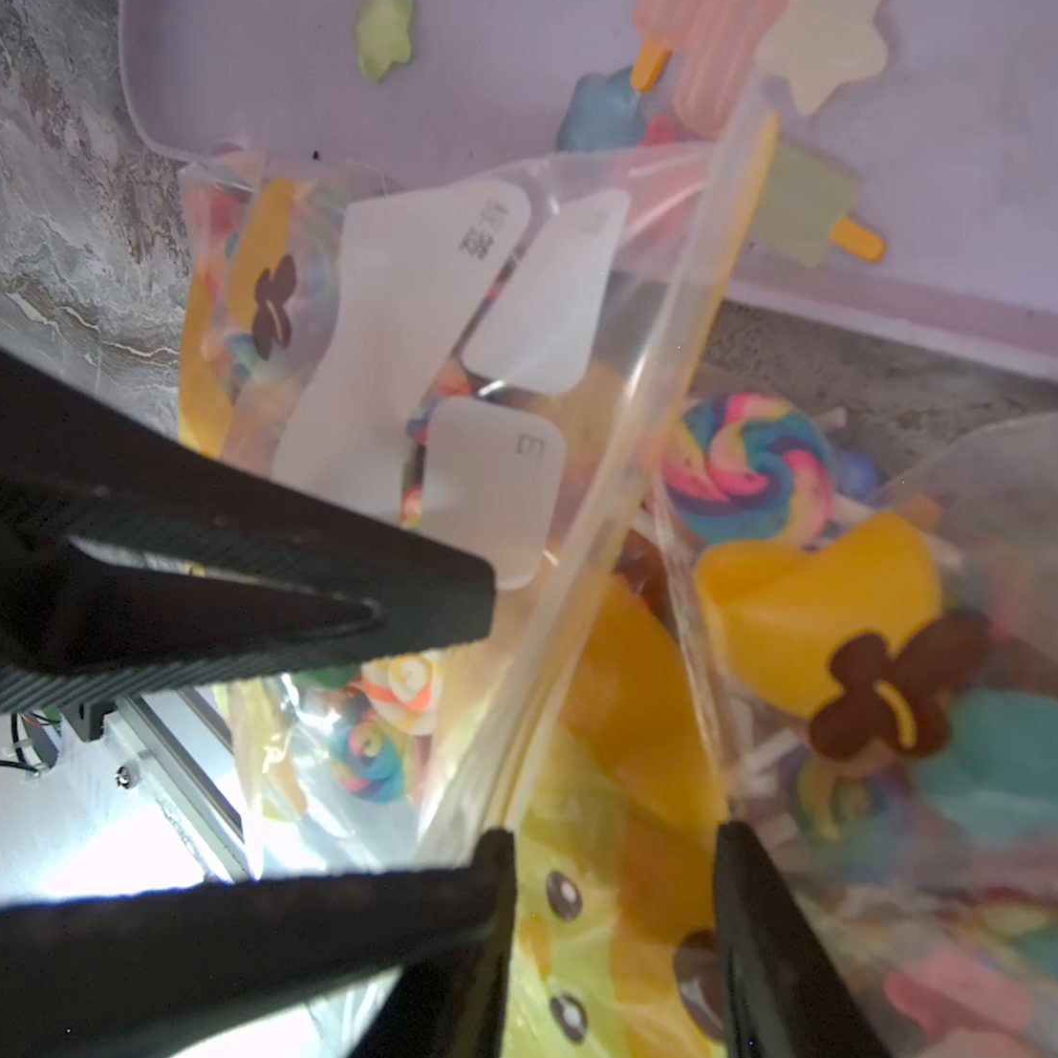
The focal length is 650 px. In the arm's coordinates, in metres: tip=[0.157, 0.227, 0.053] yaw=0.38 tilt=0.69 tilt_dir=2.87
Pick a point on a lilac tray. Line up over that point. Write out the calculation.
Lilac tray: pixel (1048, 34)
Spot straight below the gripper: (628, 845)
Offset right in the image ≈ 0.049 m
Offset up in the image ≈ 0.113 m
Image right, in the arm's axes = (cos(yaw), sin(yaw)) = (cos(0.38), sin(0.38)) = (0.929, 0.371)
Image up, in the arm's axes = (-sin(yaw), cos(yaw)) = (-0.371, 0.929)
Move = offset right · image right + offset up · image up = 0.049 · (0.929, 0.371) + 0.113 · (-0.371, 0.929) = (0.004, 0.123) m
Goal = tip + move = (0.157, 0.227) + (0.004, 0.123) = (0.161, 0.350) m
Length of the move = √(0.004² + 0.123²) = 0.123 m
Lined up before moving (within 0.02 m)? 0.123 ≥ 0.02, so no
